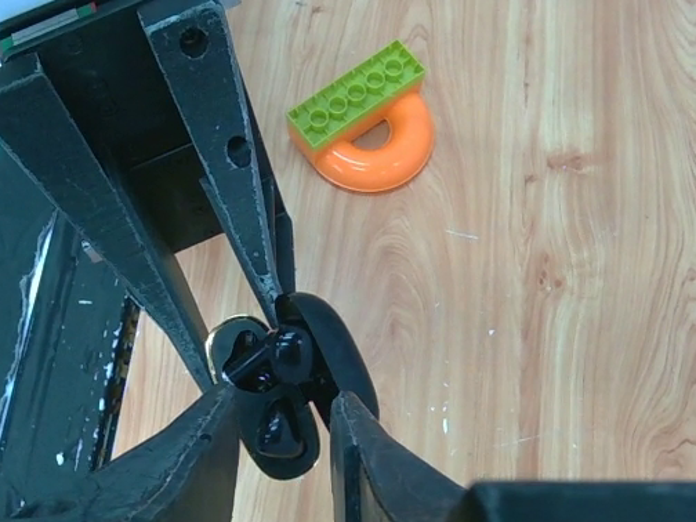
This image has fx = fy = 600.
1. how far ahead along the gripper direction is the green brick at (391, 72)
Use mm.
Approx. 316 millimetres.
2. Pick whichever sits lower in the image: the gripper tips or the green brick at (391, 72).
The gripper tips.
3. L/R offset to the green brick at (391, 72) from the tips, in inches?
2.5 inches to the right.
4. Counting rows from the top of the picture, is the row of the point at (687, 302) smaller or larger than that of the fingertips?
Smaller.
